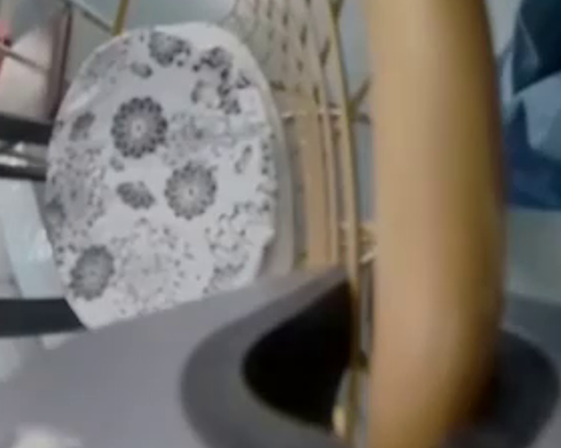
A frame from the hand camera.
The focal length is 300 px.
<question>Ranking the spot at pixel 159,55 and the spot at pixel 139,256 by distance from the camera, which comes out farther?</question>
<answer>the spot at pixel 139,256</answer>
<question>In terms of distance from the camera, by what margin does the spot at pixel 83,207 exceed the spot at pixel 202,262?</question>
<answer>about 8.6 centimeters</answer>
<question>How far from the camera would you say the spot at pixel 290,240 is?</question>
<answer>about 33.0 centimeters</answer>
<question>How far back from the lens is the spot at pixel 210,290?</question>
<answer>about 35.3 centimeters</answer>
